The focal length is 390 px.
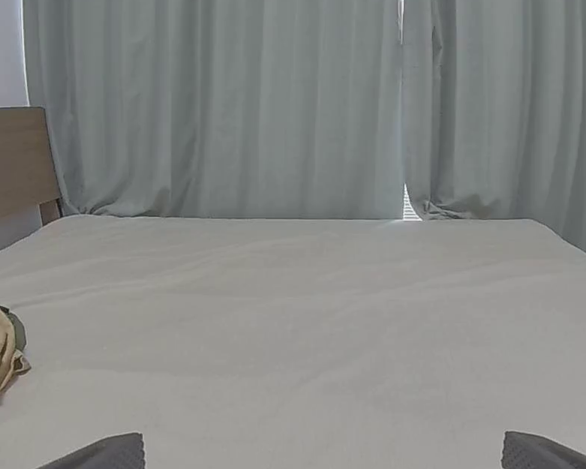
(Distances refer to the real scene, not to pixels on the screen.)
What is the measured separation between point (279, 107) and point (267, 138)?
0.121 m

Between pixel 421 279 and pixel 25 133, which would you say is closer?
pixel 421 279

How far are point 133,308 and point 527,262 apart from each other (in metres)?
1.004

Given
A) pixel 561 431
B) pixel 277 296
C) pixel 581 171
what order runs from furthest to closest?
pixel 581 171
pixel 277 296
pixel 561 431

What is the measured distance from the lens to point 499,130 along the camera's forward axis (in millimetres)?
1287

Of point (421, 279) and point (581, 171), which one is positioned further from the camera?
point (581, 171)

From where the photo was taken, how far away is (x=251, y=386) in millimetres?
540

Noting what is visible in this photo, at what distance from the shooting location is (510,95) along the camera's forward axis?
48.80 inches

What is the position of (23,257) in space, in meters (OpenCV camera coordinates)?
(-0.846, 0.068, 1.089)

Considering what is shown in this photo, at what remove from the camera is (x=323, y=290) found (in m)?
0.847

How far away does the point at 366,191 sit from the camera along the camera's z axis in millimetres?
1448

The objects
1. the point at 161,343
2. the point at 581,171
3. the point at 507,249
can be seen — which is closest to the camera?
the point at 161,343

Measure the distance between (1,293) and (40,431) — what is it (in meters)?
0.559

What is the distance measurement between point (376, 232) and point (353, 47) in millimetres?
653

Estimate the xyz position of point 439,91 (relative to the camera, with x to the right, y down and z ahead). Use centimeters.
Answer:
(52.1, -51.9, 129.8)

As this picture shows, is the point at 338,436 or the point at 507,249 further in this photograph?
the point at 507,249

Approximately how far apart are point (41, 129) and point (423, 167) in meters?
1.537

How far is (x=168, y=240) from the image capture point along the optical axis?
1240 millimetres

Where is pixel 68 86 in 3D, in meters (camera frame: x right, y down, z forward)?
(-0.933, -0.608, 1.442)

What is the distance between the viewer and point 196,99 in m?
1.435

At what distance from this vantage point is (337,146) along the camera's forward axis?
1.414 m

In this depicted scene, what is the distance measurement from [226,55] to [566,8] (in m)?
1.279

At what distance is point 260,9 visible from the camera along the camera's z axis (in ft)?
4.221
